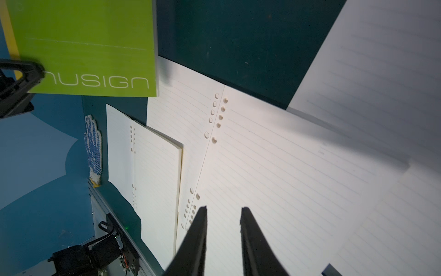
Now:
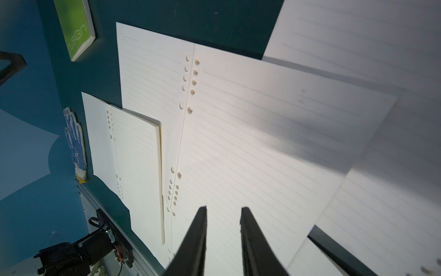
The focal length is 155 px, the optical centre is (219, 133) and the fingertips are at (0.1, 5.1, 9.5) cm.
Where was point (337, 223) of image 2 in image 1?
[349, 264]
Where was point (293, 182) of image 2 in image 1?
[311, 222]
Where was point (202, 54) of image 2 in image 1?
[231, 95]
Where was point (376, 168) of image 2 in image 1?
[389, 222]
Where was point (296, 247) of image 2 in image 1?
out of view
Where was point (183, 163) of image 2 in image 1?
[202, 186]
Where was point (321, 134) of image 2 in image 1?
[339, 184]
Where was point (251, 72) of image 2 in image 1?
[275, 118]
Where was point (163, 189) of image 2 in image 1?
[179, 206]
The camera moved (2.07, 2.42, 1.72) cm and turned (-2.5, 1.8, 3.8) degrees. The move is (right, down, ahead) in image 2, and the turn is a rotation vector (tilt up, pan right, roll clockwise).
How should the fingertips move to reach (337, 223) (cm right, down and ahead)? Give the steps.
In image 1: (349, 264)
Lens distortion: small, but non-square pixels can throw off triangulation
Depth by eye ≈ 11.3 cm
Right of the camera ≈ 8.6 cm
Down from the camera ≈ 6.2 cm
Offset = (right, down, depth) - fingertips = (8.6, 6.2, 11.3) - (0.1, 5.1, 9.5) = (8.5, 1.1, 1.8) cm
Would closing now pinch that exact spot? no
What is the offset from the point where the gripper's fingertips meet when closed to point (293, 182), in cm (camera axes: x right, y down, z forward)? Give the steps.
In image 1: (311, 222)
Lens distortion: small, but non-square pixels can throw off triangulation
Depth by eye ≈ 12.4 cm
Right of the camera ≈ 5.9 cm
Down from the camera ≈ 3.7 cm
Offset = (right, down, depth) - fingertips = (5.9, 3.7, 12.4) - (0.1, 5.1, 9.5) = (5.8, -1.4, 2.9) cm
Would closing now pinch that exact spot? no
